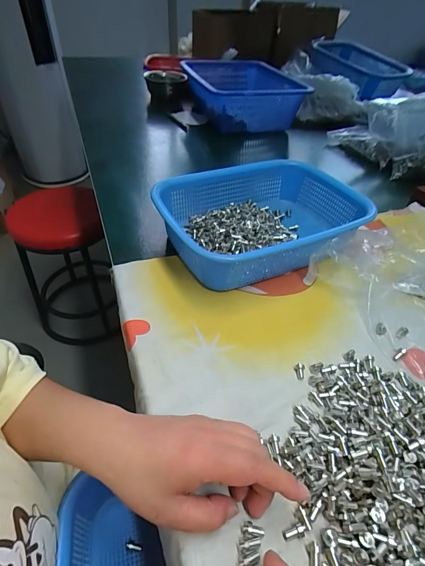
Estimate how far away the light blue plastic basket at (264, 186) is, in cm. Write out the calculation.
Endpoints: (173, 247), (368, 198)
True size ≈ 29.5 cm
Apparent size = √((368 − 173)² + (247 − 198)²) = 201 px
Focal length ≈ 330 px
Distance = focal length × true size ÷ apparent size = 330 × 29.5 ÷ 201 = 48.4 cm
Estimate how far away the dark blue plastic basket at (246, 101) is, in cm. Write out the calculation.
Endpoints: (190, 91), (312, 91)
True size ≈ 33.3 cm
Apparent size = 312 − 190 = 122 px
Distance = focal length × true size ÷ apparent size = 330 × 33.3 ÷ 122 = 90.1 cm
